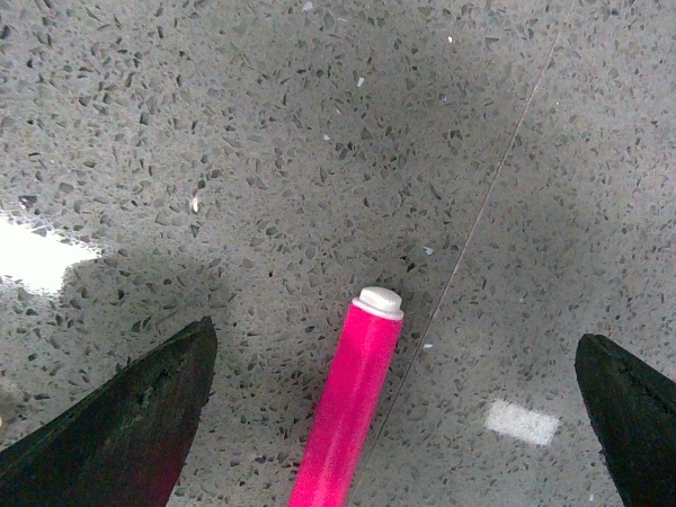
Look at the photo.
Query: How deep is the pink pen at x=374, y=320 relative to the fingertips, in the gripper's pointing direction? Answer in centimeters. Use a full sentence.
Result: Along where the gripper points, the separation between its tips and the pink pen at x=374, y=320 is 1.7 cm.
